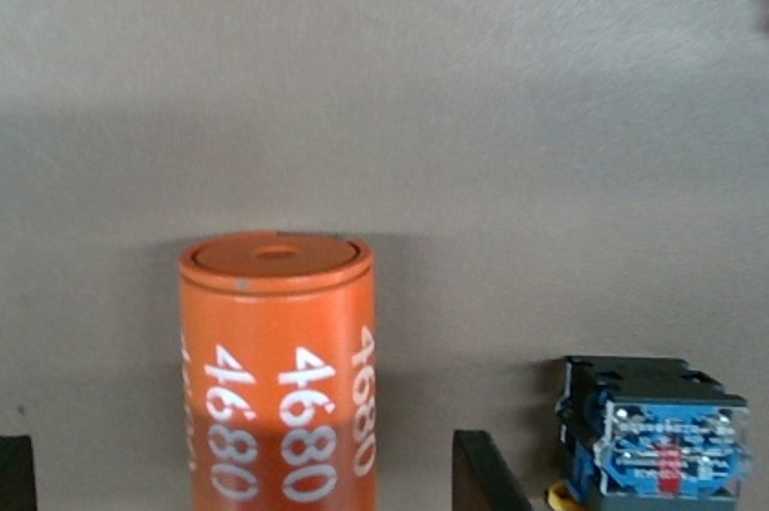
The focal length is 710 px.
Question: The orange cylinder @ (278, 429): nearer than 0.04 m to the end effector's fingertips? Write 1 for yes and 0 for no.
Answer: 1

